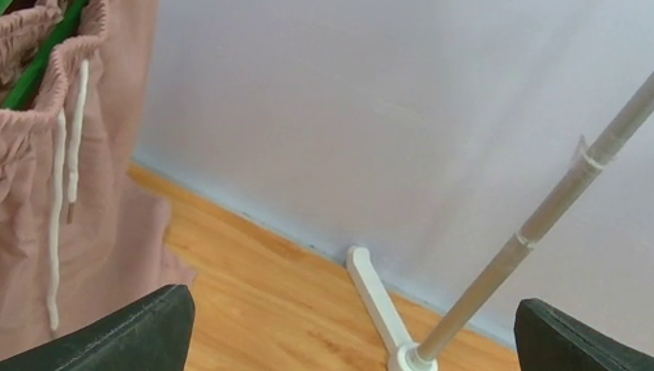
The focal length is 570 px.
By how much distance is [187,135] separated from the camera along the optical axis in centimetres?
75.4

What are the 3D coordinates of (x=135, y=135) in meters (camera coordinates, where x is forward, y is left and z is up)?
(0.499, 0.165, 0.042)

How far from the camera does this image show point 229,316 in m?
0.649

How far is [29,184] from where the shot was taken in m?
0.264

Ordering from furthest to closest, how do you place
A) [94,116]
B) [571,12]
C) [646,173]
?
[646,173] > [571,12] > [94,116]

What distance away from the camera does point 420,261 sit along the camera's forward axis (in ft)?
2.554

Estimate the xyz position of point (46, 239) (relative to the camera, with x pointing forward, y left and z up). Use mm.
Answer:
(343, 168, -33)

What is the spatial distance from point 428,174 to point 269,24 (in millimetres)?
257

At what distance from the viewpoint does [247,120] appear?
2.366 ft

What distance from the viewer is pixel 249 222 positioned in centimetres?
77.6

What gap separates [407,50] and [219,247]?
333 millimetres

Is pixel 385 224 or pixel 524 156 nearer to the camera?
pixel 524 156

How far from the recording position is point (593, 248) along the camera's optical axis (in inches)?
27.64

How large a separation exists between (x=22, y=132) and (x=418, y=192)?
21.34 inches

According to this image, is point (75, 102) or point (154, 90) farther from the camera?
point (154, 90)

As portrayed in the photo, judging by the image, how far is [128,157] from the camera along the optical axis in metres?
0.521

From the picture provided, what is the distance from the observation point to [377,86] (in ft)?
2.156

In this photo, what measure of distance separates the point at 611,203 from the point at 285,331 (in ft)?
1.384

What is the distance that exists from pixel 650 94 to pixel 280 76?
0.398 metres

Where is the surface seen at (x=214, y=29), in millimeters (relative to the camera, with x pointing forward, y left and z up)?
(667, 127, 177)

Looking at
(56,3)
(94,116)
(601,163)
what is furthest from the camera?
(601,163)

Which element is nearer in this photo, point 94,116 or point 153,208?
point 94,116

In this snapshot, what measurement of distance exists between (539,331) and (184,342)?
0.289 ft
